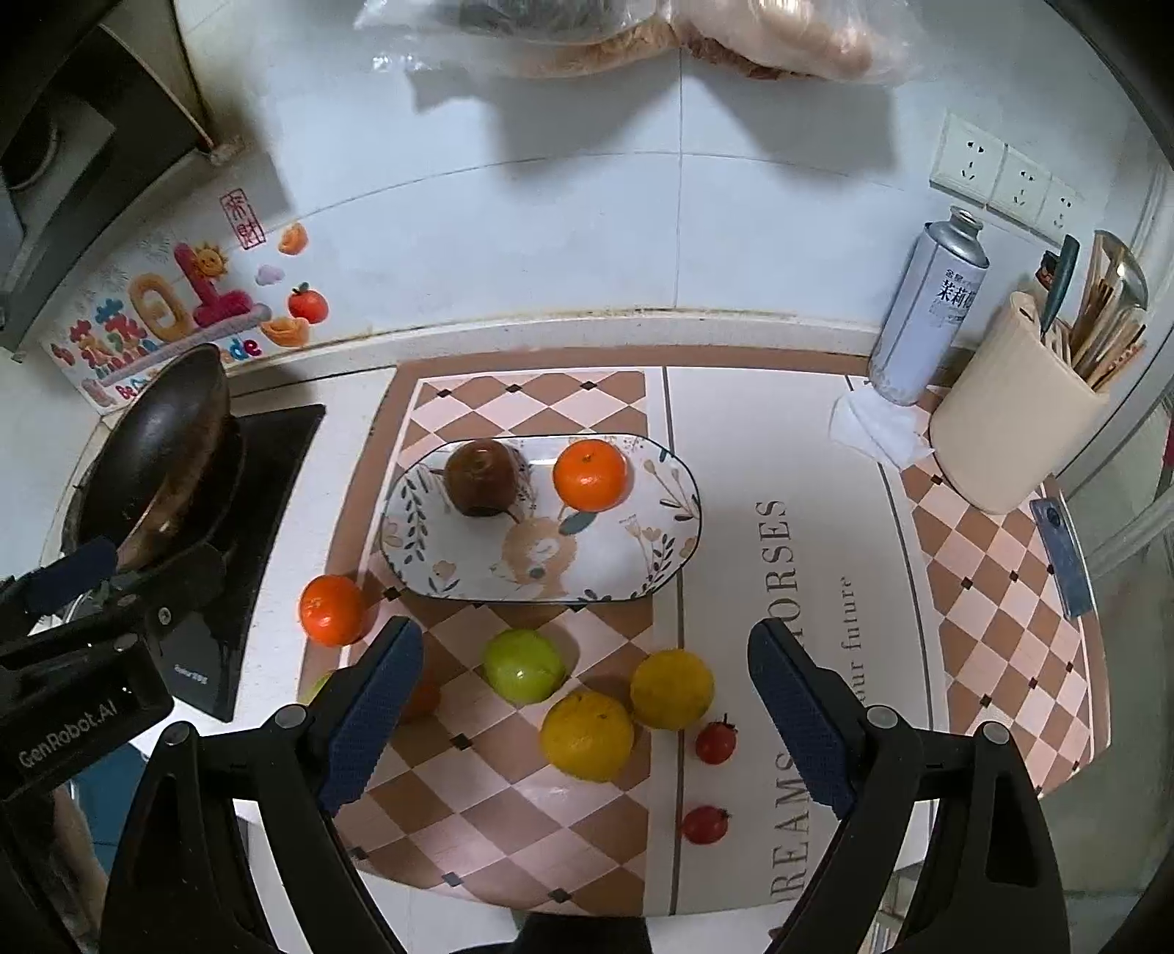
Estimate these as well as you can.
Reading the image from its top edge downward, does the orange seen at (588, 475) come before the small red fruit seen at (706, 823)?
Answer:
yes
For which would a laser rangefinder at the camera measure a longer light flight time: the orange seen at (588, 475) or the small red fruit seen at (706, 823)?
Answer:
the orange
